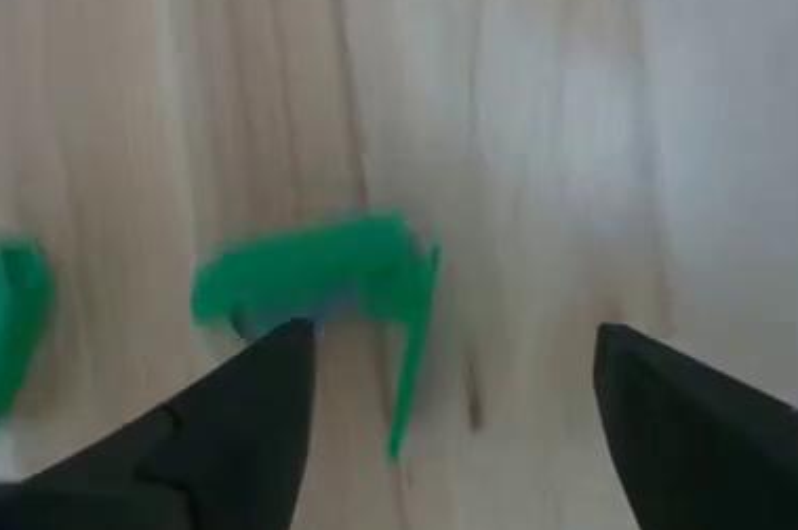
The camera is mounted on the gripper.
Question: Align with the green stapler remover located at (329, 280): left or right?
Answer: Left.

